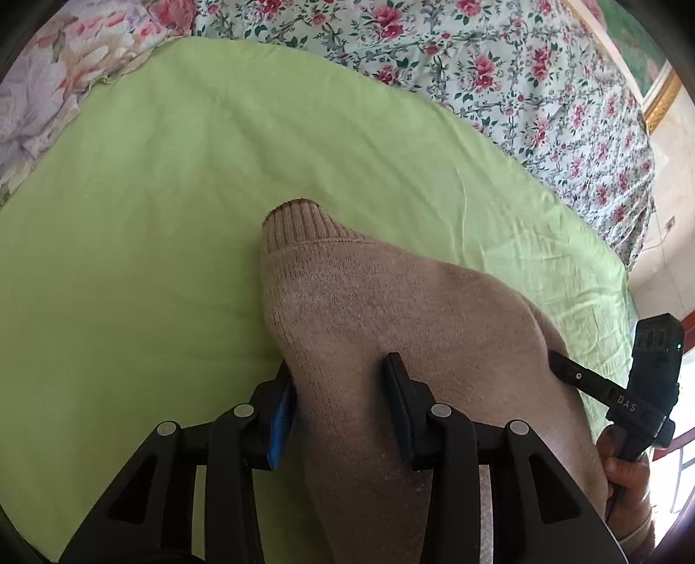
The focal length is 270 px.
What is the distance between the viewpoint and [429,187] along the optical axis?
0.234 meters

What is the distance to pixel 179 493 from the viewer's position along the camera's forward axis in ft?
0.154

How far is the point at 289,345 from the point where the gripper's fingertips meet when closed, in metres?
0.036

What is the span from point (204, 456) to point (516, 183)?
0.432 m

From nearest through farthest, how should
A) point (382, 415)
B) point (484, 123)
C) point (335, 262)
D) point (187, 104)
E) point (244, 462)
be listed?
point (244, 462), point (382, 415), point (335, 262), point (187, 104), point (484, 123)

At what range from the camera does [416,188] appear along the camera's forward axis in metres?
0.227

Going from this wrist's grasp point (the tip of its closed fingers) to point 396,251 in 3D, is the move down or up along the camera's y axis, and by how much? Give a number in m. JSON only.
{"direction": "up", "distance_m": 0.058}

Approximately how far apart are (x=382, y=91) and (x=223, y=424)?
13.41 inches

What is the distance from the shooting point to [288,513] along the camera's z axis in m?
0.097

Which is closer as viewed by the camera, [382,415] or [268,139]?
[382,415]

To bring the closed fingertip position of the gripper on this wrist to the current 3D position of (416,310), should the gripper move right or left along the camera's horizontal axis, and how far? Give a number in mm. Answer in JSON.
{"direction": "right", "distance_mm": 40}

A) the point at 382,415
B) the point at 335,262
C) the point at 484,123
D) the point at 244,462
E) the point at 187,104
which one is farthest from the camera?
the point at 484,123

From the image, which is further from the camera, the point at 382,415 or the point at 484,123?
the point at 484,123

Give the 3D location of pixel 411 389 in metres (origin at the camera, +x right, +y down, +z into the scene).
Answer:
(0.026, 0.037, 0.093)

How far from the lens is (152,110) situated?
15.0 cm

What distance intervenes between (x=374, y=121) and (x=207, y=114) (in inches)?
6.37

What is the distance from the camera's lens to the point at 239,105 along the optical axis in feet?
0.597

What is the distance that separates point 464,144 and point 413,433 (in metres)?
0.334

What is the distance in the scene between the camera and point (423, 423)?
76 mm

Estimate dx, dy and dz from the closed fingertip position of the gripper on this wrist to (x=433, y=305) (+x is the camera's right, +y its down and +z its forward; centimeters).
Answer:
(5.2, -2.7, 1.5)

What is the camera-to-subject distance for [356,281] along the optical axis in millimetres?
128

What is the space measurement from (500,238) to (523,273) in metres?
0.055

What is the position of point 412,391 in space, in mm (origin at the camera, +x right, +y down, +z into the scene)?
(26, 37, 92)

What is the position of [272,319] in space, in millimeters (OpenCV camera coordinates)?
(-30, 12, 111)

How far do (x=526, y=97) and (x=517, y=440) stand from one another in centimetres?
42.6

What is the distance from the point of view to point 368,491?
82mm

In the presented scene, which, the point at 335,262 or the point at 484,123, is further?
the point at 484,123
